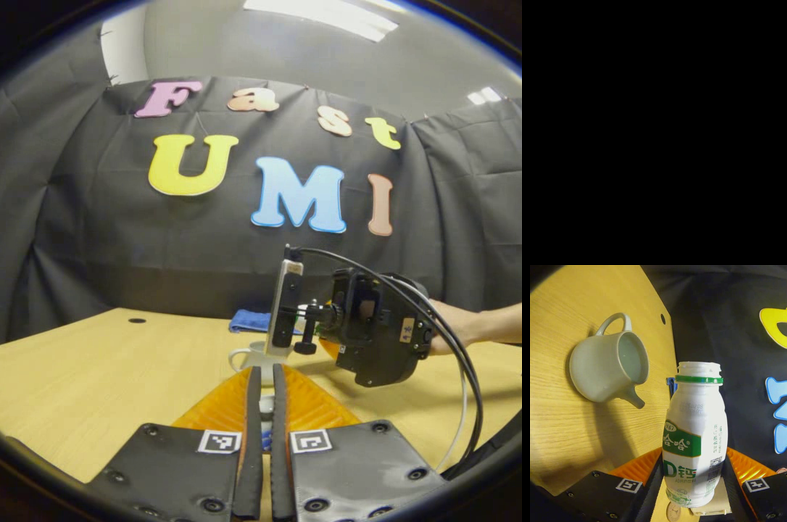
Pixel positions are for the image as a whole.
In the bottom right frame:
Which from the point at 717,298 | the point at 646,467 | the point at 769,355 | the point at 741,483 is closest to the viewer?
the point at 741,483

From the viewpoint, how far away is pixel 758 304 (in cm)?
38.5

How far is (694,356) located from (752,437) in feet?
1.435

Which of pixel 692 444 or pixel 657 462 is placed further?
pixel 657 462

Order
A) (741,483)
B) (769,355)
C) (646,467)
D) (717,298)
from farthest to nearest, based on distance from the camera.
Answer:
(717,298) > (769,355) > (646,467) > (741,483)

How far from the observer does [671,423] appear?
0.096 m

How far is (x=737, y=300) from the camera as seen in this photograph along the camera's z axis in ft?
1.391

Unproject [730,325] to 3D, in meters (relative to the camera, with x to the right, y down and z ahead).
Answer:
(0.288, -0.336, 0.455)

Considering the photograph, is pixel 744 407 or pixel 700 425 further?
pixel 744 407

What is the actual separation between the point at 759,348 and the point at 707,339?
0.729ft

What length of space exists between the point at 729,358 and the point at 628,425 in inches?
17.58

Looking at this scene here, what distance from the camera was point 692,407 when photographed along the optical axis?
0.090 m

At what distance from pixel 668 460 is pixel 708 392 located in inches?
2.83

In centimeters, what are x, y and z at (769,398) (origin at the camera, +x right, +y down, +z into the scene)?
(39.0, 2.5, 36.5)

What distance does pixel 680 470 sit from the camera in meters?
0.095

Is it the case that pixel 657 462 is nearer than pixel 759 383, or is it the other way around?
pixel 657 462

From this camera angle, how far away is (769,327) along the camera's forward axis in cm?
36.8

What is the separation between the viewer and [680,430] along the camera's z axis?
0.089 meters

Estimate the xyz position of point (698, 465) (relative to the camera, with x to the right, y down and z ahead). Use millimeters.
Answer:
(27, 64, 88)

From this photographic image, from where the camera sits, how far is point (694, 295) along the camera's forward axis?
1.571 feet

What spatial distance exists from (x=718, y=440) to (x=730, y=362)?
17.98 inches

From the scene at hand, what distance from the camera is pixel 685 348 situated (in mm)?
545

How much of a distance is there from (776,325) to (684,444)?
0.670m
